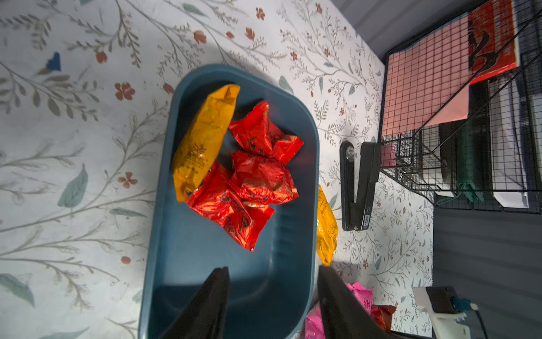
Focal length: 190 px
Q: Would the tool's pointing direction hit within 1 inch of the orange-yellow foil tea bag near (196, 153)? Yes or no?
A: no
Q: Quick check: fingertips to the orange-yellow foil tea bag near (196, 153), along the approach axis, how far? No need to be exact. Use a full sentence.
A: Depth-wise, along the approach, the orange-yellow foil tea bag near (196, 153) lies in front of the fingers by 3 inches.
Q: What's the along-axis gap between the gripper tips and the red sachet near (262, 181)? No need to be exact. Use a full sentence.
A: Along the gripper's pointing direction, the red sachet near (262, 181) lies ahead of the fingertips by 5 inches.
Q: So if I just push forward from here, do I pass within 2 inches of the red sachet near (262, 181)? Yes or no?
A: yes
